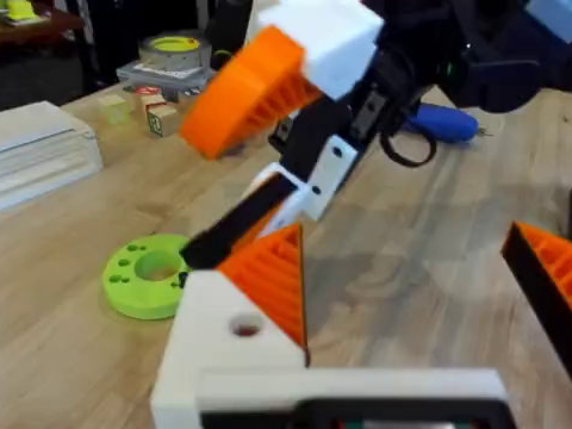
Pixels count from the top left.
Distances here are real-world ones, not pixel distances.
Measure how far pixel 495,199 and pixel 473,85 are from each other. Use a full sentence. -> Going straight from pixel 495,199 to pixel 473,85 covers 10.5 inches.
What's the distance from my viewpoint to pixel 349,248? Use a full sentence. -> The camera's distance to pixel 349,248 comes out to 16.9 inches.
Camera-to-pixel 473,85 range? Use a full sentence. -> From the lens, pixel 473,85 is about 11.2 inches away.
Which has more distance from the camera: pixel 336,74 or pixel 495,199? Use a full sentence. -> Between pixel 495,199 and pixel 336,74, the one lying at greater depth is pixel 495,199.
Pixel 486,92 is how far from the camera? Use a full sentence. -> The depth at pixel 486,92 is 11.5 inches.
